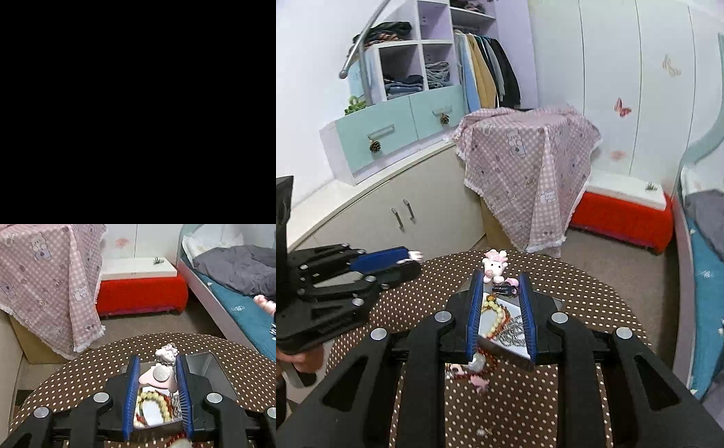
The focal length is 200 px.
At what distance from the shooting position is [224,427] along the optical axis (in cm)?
6.3

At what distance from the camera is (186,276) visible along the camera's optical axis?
59.47 inches

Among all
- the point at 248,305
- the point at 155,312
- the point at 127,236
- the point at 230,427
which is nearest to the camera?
the point at 230,427

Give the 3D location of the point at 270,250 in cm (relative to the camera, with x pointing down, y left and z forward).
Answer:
(-71.3, -113.4, 132.0)

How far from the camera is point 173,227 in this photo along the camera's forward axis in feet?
4.729

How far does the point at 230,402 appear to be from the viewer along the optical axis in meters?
0.075

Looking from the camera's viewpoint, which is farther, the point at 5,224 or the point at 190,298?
the point at 190,298

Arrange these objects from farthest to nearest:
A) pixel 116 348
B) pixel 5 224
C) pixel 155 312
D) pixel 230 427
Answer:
1. pixel 155 312
2. pixel 5 224
3. pixel 116 348
4. pixel 230 427

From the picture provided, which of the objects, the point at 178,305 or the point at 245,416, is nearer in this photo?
the point at 245,416

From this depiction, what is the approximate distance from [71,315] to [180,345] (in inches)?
24.98

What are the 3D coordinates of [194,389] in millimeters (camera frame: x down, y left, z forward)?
(25, -26, 89)

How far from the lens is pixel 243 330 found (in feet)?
2.930

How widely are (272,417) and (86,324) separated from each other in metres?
0.908

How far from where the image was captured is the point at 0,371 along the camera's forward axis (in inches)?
33.19

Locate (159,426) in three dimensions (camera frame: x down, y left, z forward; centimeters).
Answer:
(10.5, -2.2, 21.4)

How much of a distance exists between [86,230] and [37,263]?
408 mm

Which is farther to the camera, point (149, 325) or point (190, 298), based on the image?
point (190, 298)

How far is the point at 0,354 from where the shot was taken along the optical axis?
861 mm

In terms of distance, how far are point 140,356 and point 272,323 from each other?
0.908m

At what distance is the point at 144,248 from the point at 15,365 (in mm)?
1303

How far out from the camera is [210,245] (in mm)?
1479

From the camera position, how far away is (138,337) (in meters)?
0.415

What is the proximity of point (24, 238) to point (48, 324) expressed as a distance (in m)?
0.444
